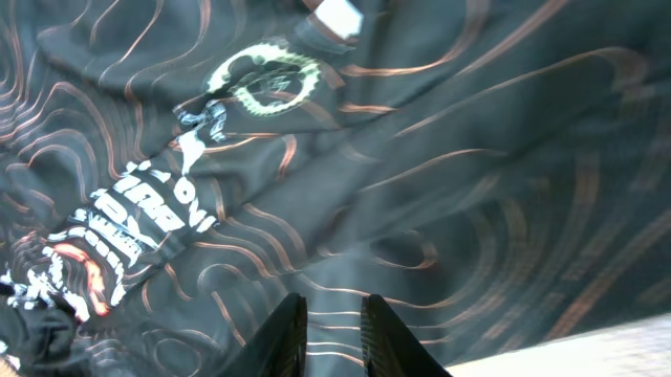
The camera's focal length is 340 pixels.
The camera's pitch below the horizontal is 57°.
